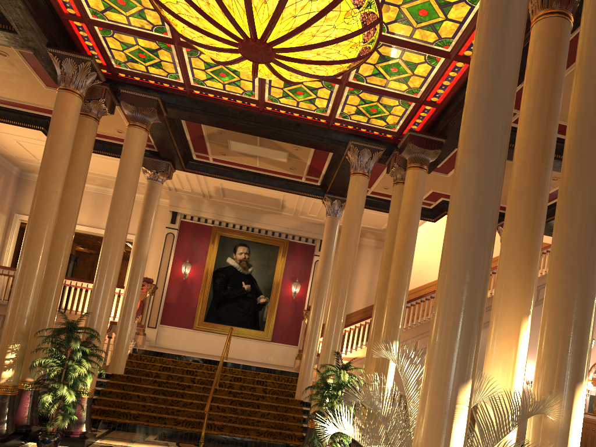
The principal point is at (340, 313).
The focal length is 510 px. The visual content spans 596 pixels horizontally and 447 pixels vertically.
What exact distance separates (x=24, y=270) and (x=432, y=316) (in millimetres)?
6509

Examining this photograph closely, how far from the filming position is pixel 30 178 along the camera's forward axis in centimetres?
1604

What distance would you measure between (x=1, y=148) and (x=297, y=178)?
854 centimetres

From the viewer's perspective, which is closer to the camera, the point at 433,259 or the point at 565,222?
the point at 565,222

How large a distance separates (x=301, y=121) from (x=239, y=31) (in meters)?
3.28

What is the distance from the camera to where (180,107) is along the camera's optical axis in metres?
8.94

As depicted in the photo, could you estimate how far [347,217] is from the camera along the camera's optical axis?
910cm

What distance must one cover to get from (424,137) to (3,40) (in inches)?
258

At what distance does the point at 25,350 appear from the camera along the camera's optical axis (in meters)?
7.46

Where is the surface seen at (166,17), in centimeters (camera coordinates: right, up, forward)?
(-226, 380, 650)

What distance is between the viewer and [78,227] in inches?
636

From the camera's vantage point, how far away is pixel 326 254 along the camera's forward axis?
12.2 metres

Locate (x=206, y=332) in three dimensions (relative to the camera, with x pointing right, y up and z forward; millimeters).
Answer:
(-4254, -615, 16399)

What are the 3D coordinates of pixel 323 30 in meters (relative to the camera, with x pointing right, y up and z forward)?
(-0.22, 3.32, 5.93)

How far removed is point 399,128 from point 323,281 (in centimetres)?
429

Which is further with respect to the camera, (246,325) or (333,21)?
(246,325)

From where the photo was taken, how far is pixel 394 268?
835 cm

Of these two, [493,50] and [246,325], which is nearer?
[493,50]

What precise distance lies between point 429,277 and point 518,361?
45.7ft

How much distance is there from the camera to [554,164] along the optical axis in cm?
877

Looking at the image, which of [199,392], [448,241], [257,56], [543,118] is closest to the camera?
[448,241]

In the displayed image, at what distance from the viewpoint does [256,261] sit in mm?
16801

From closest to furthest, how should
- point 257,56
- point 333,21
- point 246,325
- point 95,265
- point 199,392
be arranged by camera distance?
point 333,21 → point 257,56 → point 199,392 → point 246,325 → point 95,265
